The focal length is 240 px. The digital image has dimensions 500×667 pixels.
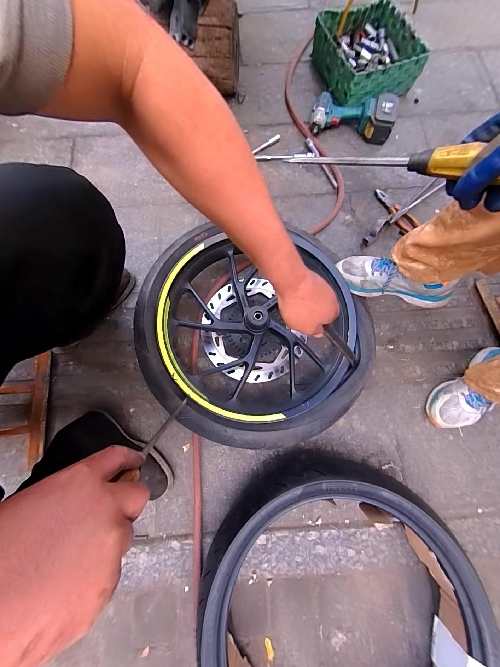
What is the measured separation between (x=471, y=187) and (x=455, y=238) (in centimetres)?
20.8

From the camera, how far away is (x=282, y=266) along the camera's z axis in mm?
277

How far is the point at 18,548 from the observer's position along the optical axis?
5.29 inches

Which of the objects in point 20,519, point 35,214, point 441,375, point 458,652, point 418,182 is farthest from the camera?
point 418,182

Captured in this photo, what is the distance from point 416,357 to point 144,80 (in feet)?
2.472

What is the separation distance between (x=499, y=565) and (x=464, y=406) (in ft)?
1.207

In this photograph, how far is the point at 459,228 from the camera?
38.9cm

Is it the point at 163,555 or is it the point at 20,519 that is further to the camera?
the point at 163,555

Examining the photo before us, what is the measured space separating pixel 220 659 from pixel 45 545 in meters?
0.517

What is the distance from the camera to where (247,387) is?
0.628 meters

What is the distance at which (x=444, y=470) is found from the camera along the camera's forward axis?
0.593 m

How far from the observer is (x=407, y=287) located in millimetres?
527

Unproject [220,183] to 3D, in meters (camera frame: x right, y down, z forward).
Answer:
(-0.029, -0.145, 0.229)

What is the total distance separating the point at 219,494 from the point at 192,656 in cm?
30.8

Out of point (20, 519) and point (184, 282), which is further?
point (184, 282)

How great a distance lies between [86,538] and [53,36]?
29.9 centimetres

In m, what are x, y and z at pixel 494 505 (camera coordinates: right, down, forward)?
(0.590, 0.416, 0.573)

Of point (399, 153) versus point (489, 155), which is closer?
point (489, 155)

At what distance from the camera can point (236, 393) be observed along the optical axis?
0.537 m

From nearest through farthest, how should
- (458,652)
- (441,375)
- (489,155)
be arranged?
(489,155), (458,652), (441,375)

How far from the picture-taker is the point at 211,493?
581mm

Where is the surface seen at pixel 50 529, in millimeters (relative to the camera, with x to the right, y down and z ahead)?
(-122, 120, 145)

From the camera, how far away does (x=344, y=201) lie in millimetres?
766
